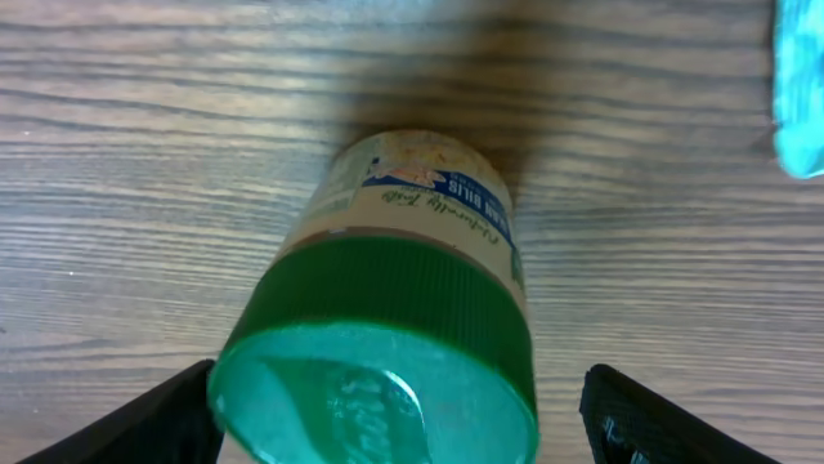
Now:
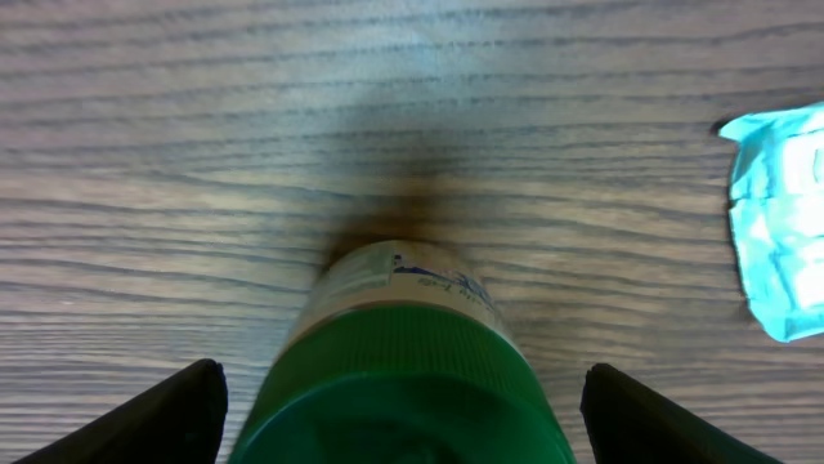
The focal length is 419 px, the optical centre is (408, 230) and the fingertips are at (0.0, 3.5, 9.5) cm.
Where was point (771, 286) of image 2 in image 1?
[811, 107]
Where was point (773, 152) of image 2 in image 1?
out of view
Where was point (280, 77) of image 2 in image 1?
out of view
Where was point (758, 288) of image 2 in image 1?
[793, 109]
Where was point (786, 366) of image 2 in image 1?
[808, 208]
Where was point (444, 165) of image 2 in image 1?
out of view
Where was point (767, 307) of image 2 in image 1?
[800, 134]
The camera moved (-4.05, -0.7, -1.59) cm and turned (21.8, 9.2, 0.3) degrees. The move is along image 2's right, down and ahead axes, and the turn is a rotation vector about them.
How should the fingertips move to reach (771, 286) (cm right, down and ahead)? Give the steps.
Same point in image 1: (811, 107)
Lens distortion: small
Corrected for the turn = (811, 107) rotated by (-21.8, -9.2, -0.3) degrees = (688, 273)
Parallax in x = 688 - 771 = -83 px
Pixels from centre = 688 - 408 = 280 px
Depth = (focal length * move right - pixels from centre * move ahead) / parallax = (419 * (-4.05) - 280 * (-1.59)) / (-83) = (-1696.95 - (-445.2)) / (-83) = -1251.75 / (-83) = 15.1 cm
Right of the camera ≈ 13.3 cm
Down from the camera ≈ 2.1 cm
Offset = (right, down, depth) - fingertips = (13.3, 2.1, 15.1) - (0.0, 3.5, 9.5) = (13.3, -1.4, 5.6) cm
Would closing now pinch that exact spot? no
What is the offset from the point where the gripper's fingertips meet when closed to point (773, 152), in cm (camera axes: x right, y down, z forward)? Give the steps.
Same point in image 1: out of view, so can't triangulate
Depth by eye ≈ 13.1 cm
Right of the camera ≈ 11.6 cm
Down from the camera ≈ -2.5 cm
Offset = (right, down, depth) - fingertips = (11.6, -2.5, 13.1) - (0.0, 3.5, 9.5) = (11.6, -6.0, 3.6) cm
Would closing now pinch that exact spot? no
